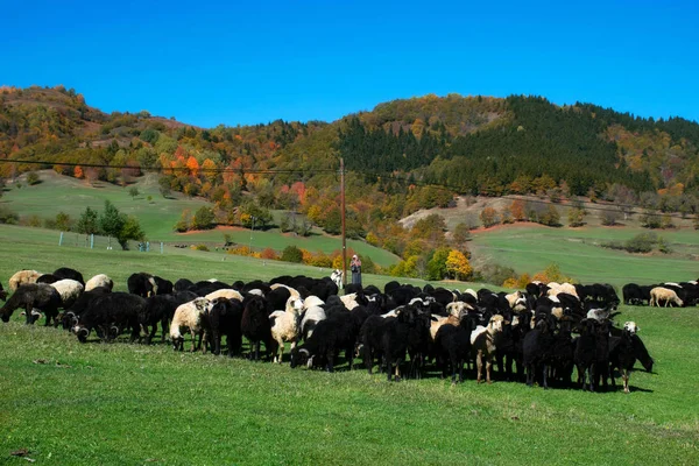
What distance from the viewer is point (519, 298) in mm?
32188

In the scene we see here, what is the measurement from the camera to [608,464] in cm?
1144

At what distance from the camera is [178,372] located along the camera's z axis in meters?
15.6

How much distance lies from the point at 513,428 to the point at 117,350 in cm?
978

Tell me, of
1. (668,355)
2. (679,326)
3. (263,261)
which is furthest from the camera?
(263,261)

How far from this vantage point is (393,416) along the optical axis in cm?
1324

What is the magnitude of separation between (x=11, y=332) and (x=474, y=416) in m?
12.4

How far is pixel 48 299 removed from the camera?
890 inches

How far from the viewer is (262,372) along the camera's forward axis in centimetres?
1688

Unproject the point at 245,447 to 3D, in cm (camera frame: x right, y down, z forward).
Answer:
(-146, 302, 1024)

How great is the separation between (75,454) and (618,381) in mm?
16555

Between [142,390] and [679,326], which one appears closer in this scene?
[142,390]

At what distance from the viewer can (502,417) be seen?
46.6ft

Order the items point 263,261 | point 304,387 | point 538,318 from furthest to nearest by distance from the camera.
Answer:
1. point 263,261
2. point 538,318
3. point 304,387

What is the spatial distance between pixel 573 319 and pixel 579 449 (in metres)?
12.1

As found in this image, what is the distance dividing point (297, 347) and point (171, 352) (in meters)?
3.22

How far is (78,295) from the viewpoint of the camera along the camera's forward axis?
81.7ft

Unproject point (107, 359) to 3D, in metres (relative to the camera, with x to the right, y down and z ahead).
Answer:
(-5.42, 2.83, 16.36)

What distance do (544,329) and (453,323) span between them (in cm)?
261

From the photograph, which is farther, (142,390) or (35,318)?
(35,318)

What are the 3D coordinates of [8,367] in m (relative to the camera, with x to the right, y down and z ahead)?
(-6.62, 2.61, 14.18)

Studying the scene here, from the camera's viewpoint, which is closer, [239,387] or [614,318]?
[239,387]

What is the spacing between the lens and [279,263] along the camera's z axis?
230ft
